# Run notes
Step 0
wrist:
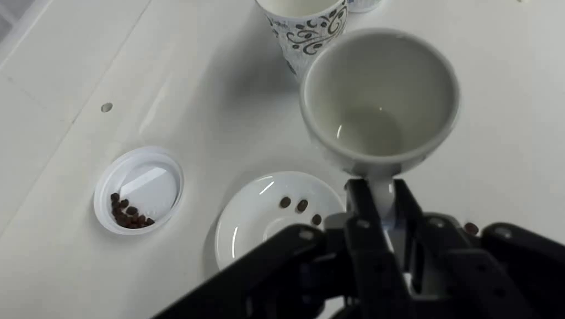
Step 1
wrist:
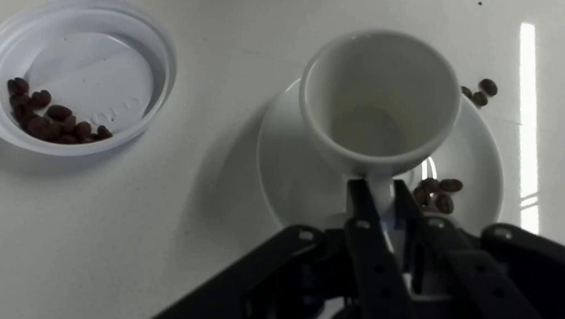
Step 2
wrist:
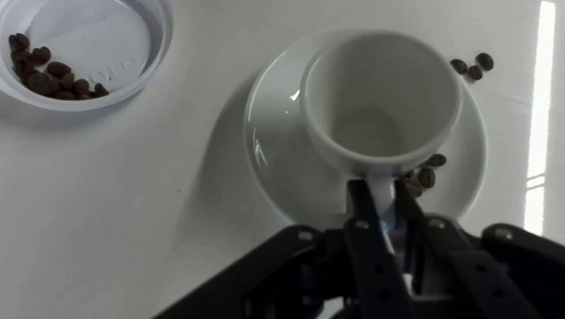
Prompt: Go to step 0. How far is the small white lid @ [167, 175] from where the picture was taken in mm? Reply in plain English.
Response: Around 427 millimetres.

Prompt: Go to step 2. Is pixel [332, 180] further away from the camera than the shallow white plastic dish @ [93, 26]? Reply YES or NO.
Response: NO

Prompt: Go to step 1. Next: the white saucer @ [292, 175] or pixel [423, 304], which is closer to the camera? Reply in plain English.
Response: Looks like pixel [423, 304].

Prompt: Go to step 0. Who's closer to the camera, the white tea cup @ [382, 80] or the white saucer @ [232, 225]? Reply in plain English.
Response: Looks like the white tea cup.

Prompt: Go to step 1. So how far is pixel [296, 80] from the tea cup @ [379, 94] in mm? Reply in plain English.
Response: Around 49 millimetres.

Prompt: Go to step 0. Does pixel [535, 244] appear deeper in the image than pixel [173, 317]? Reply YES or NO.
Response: YES

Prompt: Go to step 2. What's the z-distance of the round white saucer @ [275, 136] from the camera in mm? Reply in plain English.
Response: The depth is 202 millimetres.

